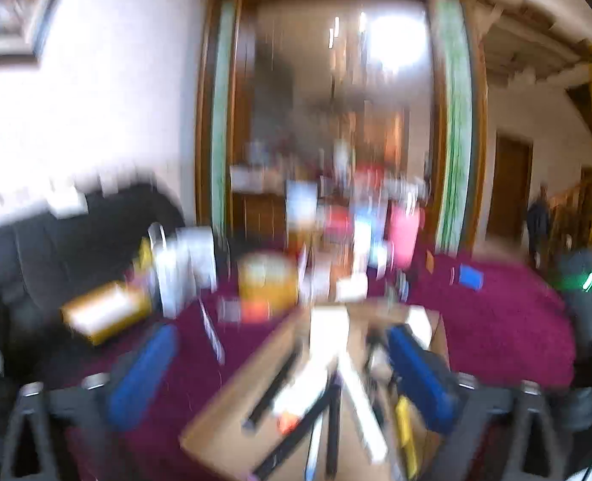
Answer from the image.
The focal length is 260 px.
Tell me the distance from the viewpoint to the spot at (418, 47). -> Around 113.5 centimeters.
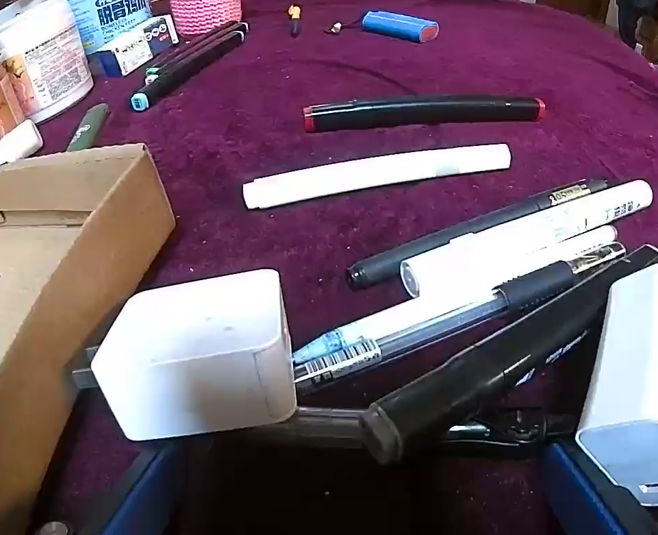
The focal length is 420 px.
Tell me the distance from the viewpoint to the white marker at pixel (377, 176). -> Around 18.2 centimeters.
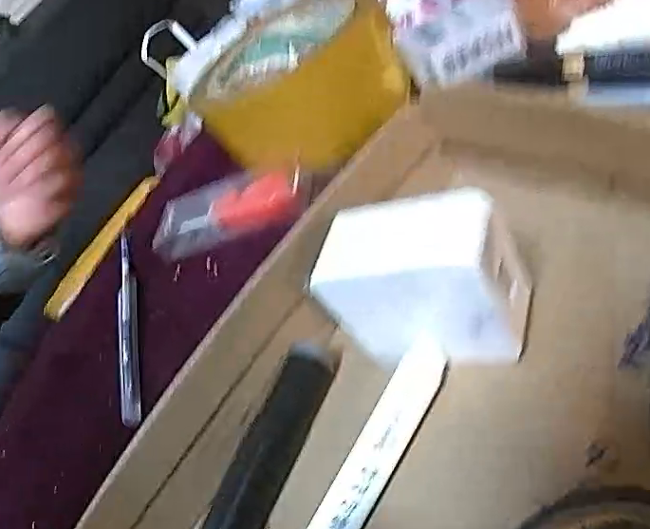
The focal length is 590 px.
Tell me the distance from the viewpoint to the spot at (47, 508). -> Around 23.5 centimeters.
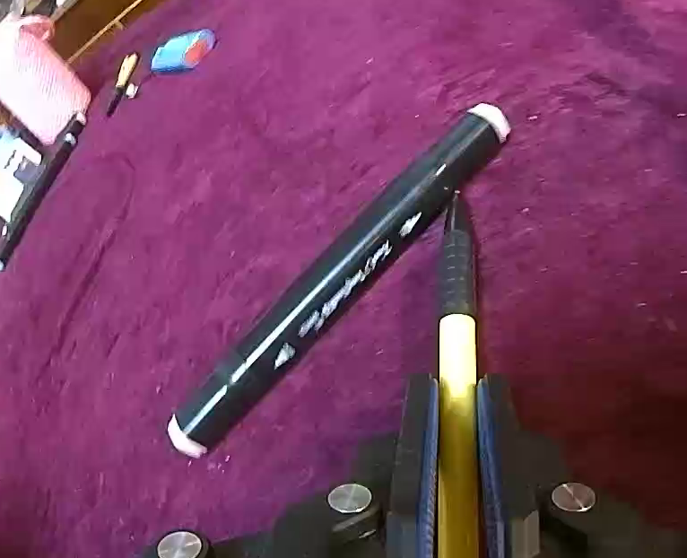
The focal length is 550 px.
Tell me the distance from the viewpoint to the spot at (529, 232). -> Around 14.9 centimeters.
